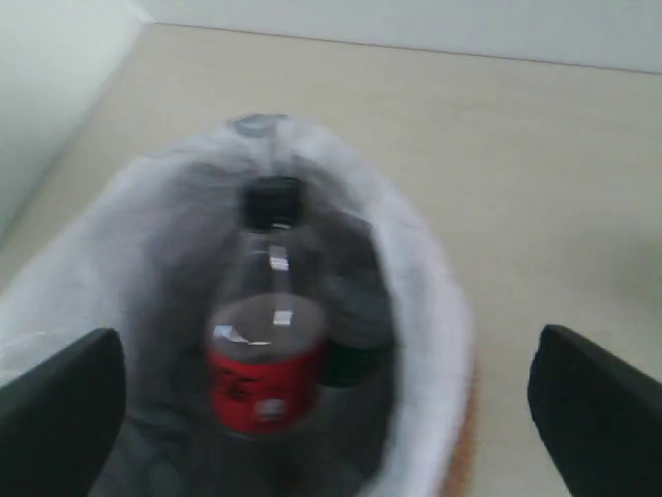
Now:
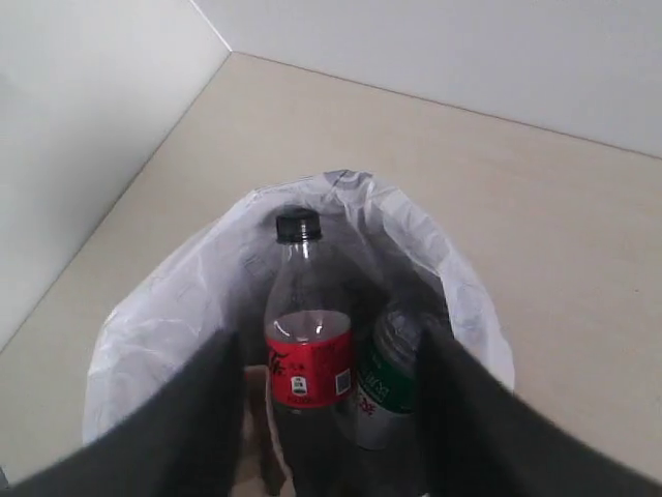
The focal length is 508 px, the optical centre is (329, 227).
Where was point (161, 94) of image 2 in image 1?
[67, 73]
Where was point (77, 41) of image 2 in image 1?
out of view
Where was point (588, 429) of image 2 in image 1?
on the gripper
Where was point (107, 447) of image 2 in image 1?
on the gripper
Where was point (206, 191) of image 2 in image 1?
hidden
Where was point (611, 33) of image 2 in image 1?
out of view
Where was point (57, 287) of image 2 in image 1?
out of view
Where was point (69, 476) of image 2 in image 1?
on the gripper
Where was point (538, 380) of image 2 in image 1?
on the gripper
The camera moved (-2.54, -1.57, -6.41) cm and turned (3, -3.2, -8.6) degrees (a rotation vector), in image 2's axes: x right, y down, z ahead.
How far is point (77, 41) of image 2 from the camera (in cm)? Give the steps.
Match in image 1: out of view, so can't triangulate
Depth by eye ≈ 67.9 cm
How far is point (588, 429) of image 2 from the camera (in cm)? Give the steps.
Match in image 1: it moves with the camera, so can't triangulate
Depth by eye ≈ 7.6 cm
